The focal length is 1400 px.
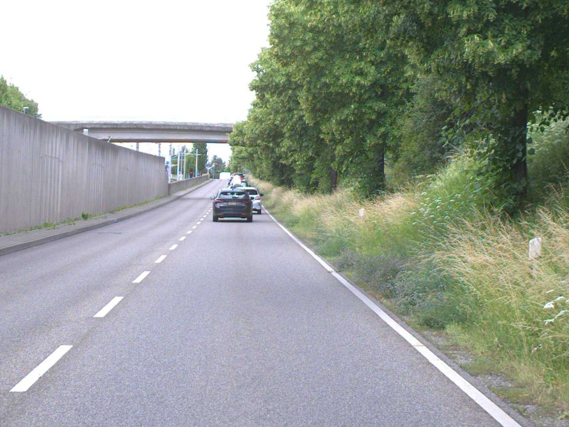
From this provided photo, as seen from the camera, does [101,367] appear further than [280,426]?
Yes

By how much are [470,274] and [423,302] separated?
2.95m

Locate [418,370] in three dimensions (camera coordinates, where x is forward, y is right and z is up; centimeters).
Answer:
(1206, 115, -134)

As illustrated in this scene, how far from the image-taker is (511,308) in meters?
13.3

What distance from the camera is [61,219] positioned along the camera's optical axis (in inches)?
1776

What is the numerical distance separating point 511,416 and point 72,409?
304 centimetres

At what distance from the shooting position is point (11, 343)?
536 inches

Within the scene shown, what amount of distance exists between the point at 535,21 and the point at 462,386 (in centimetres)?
841

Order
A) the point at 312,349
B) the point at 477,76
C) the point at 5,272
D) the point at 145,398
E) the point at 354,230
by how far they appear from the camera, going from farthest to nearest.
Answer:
1. the point at 354,230
2. the point at 5,272
3. the point at 477,76
4. the point at 312,349
5. the point at 145,398

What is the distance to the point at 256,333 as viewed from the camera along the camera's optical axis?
14.9 m

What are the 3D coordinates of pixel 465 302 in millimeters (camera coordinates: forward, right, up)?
(15859, 2040, -1002)

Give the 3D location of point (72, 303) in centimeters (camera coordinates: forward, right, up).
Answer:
(1812, -276, -117)

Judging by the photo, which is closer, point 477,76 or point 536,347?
point 536,347

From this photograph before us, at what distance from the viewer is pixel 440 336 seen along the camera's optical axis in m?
15.1

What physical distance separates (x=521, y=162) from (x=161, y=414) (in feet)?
39.5

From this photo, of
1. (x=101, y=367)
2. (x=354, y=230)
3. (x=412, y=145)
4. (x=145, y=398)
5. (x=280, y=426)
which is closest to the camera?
(x=280, y=426)

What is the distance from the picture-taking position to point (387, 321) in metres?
16.4

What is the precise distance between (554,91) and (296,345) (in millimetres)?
8927

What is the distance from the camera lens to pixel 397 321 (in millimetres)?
16394

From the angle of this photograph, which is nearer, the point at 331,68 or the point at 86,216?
the point at 331,68

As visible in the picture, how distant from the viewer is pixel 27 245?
3202 centimetres

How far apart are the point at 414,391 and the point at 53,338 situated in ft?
15.2

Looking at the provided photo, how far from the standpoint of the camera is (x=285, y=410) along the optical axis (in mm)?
9780
